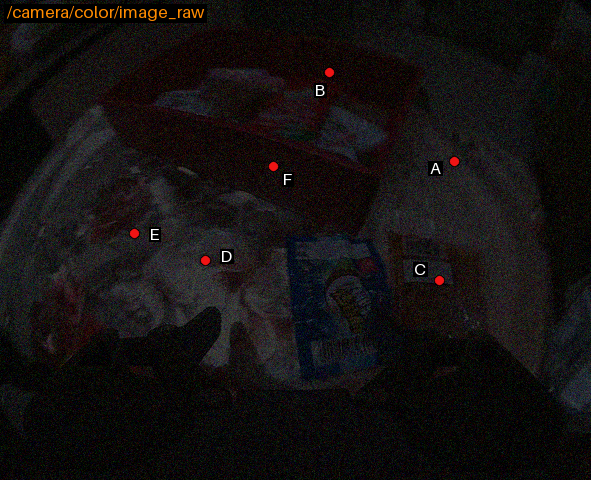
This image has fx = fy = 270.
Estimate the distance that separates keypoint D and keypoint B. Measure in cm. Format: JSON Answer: {"result_cm": 24.7}
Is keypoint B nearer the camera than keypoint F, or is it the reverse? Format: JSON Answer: {"result": "keypoint F"}
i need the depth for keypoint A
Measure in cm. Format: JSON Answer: {"result_cm": 24.0}
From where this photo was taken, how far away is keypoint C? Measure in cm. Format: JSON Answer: {"result_cm": 16.7}
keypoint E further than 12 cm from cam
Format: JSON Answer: {"result": true}
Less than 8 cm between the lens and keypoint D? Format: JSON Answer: {"result": false}
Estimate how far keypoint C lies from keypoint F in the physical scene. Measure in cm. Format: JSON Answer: {"result_cm": 13.5}
